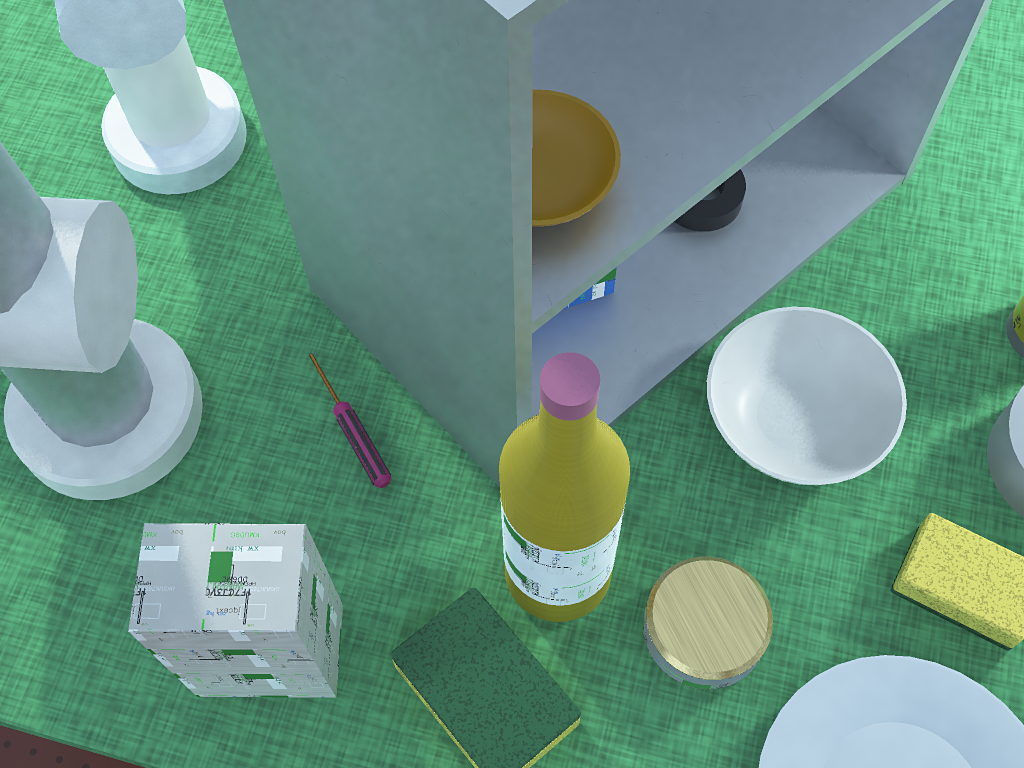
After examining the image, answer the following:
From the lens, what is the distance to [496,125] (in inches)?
20.98

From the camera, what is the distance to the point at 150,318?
991 millimetres

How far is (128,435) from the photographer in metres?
0.907

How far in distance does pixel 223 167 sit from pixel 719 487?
0.482 metres

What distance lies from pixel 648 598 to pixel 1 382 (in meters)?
0.520

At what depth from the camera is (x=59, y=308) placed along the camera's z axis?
0.725 metres

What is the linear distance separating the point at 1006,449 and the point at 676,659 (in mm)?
284

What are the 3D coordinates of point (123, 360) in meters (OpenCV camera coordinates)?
(-0.265, -0.016, 0.858)

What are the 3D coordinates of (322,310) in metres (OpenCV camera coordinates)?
(-0.150, -0.058, 0.992)

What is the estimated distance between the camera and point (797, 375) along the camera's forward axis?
0.956 m

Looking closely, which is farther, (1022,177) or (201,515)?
(1022,177)

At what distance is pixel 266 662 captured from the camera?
2.527 ft

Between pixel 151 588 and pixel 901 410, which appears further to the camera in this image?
pixel 901 410

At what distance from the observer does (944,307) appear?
3.235ft

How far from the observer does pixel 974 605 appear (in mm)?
848

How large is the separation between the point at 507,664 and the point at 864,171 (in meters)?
0.504

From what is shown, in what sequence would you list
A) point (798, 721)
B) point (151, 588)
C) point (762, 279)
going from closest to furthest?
1. point (151, 588)
2. point (798, 721)
3. point (762, 279)
